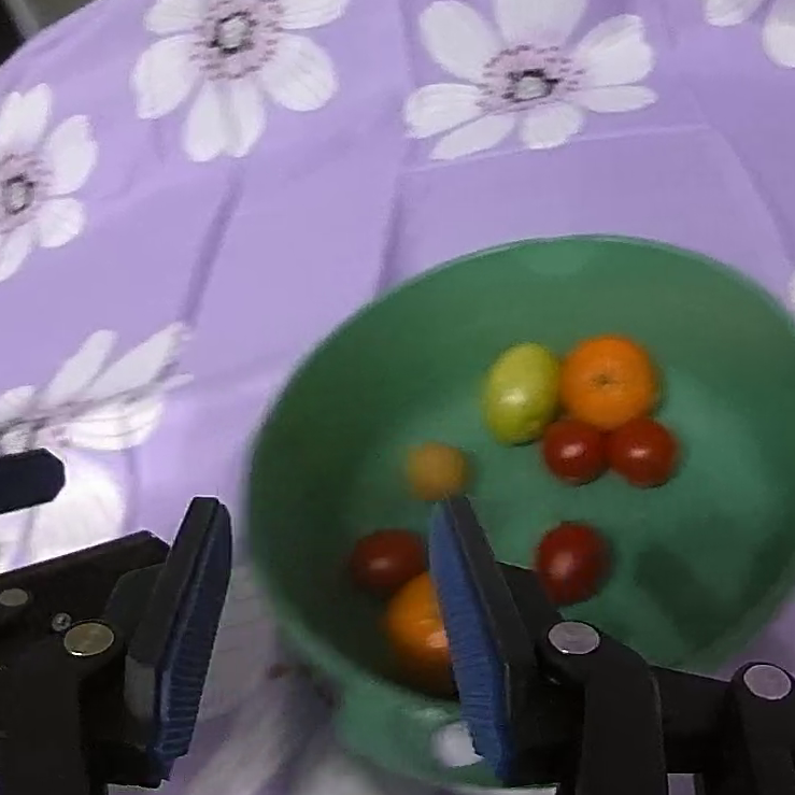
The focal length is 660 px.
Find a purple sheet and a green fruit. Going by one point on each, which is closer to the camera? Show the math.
Purple sheet: pixel (783, 50), depth ≈ 46.8 cm
Green fruit: pixel (521, 388), depth ≈ 28.2 cm
Comparison: 28.2 < 46.8
Closer: green fruit
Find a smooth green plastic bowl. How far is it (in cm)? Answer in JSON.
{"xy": [712, 549], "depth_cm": 21.5}
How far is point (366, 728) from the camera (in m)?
0.148
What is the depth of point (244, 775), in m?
0.181
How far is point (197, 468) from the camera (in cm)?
34.7
